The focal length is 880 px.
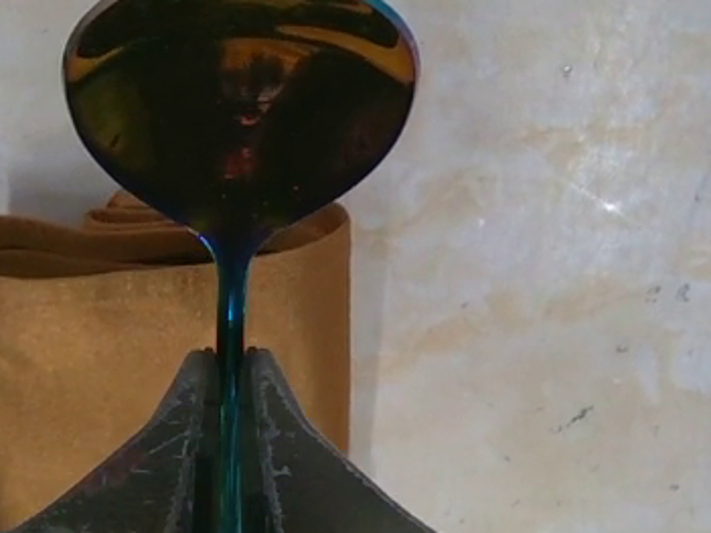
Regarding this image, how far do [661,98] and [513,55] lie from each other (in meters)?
0.034

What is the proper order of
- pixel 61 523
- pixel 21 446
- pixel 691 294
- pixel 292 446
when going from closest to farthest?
pixel 61 523
pixel 292 446
pixel 21 446
pixel 691 294

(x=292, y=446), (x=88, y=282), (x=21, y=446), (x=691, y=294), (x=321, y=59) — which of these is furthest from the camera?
(x=691, y=294)

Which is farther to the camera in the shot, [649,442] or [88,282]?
[649,442]

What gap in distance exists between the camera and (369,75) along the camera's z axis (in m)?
0.132

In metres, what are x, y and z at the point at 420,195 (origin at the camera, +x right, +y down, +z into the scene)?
(0.014, -0.016, 0.203)

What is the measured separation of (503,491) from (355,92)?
0.449 ft

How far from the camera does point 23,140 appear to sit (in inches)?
7.54

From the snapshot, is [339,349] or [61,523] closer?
[61,523]

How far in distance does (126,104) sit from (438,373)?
0.389 feet

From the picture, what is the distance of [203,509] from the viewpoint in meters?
0.083

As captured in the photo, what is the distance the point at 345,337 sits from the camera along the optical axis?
204mm

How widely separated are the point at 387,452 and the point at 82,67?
0.442ft

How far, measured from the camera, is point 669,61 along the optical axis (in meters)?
0.197

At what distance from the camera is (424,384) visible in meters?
0.220

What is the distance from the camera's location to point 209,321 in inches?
7.13

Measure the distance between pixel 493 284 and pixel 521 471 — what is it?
2.06 inches

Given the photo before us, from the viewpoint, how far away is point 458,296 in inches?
8.38

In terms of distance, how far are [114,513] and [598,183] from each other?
0.154 meters

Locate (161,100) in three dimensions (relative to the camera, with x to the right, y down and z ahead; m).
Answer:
(-0.029, -0.025, 0.126)

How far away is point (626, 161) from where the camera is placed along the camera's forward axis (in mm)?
204

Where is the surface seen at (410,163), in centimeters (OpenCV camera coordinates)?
(1.2, -2.3, 20.0)

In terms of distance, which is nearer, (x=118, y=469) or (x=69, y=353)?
(x=118, y=469)
